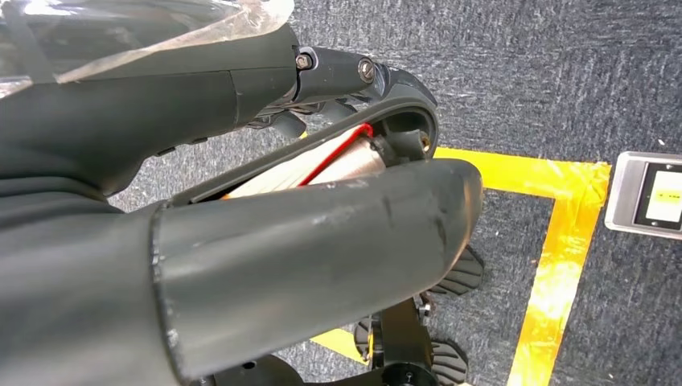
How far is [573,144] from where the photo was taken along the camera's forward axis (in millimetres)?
506

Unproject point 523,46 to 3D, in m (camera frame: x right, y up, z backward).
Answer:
(0.273, 0.217, -0.518)

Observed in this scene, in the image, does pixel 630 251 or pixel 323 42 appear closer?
pixel 630 251

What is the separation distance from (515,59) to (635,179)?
0.779 feet

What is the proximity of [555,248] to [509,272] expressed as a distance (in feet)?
0.26

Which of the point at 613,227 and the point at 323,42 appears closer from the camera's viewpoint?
the point at 613,227

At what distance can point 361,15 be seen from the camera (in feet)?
2.05

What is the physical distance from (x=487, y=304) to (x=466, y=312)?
1.56 inches

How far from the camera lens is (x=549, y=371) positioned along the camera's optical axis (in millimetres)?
557

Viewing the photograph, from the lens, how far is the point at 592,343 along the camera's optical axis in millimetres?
525

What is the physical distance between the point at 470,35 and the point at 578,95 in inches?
7.18

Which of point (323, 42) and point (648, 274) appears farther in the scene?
point (323, 42)

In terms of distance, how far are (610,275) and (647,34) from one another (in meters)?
0.33

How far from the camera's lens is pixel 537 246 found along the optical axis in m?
0.54

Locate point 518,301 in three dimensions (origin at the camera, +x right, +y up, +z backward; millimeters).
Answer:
(291, -182, -567)

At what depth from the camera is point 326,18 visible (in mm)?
658

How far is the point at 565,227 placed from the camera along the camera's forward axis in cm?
52.3

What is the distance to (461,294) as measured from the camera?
60.7 cm

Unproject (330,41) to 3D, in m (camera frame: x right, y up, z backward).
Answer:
(-0.020, 0.285, -0.661)

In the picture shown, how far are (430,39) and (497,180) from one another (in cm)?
25.9

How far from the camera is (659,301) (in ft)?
1.58
